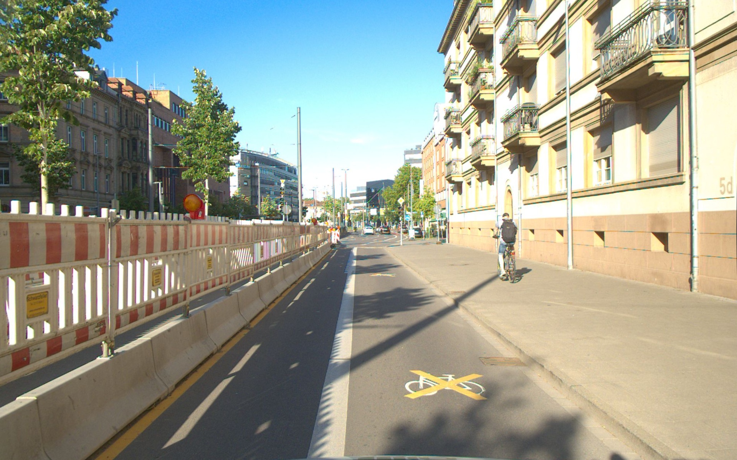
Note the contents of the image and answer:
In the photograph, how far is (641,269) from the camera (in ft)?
49.3

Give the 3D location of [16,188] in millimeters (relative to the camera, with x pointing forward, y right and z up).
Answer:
(57060, -32998, 3317)

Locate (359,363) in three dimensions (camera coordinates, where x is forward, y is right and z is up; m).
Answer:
(7.16, -0.18, -1.52)

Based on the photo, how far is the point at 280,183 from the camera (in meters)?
43.7

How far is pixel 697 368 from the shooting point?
6.31 meters

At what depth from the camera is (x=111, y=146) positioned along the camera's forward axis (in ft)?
235

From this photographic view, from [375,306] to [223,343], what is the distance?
4673 millimetres

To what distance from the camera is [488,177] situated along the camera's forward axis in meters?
33.7

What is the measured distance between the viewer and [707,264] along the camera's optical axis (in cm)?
1218

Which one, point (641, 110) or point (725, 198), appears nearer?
point (725, 198)

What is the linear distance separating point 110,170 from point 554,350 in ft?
234

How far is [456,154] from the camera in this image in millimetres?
44986

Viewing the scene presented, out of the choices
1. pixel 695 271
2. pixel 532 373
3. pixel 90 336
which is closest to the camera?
pixel 90 336

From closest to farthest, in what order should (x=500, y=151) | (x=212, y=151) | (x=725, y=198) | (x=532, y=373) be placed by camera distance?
1. (x=532, y=373)
2. (x=725, y=198)
3. (x=212, y=151)
4. (x=500, y=151)

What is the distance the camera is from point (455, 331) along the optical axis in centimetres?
936

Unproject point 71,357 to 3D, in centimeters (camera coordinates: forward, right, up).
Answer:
(413, -202, -83)

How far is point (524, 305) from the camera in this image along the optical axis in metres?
11.4

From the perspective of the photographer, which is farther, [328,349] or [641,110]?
[641,110]

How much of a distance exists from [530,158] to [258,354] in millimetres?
20187

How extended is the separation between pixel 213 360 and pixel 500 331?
4.20 m

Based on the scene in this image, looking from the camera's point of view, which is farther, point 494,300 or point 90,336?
point 494,300

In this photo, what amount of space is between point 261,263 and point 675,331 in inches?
291

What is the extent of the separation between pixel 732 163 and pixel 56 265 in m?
11.3
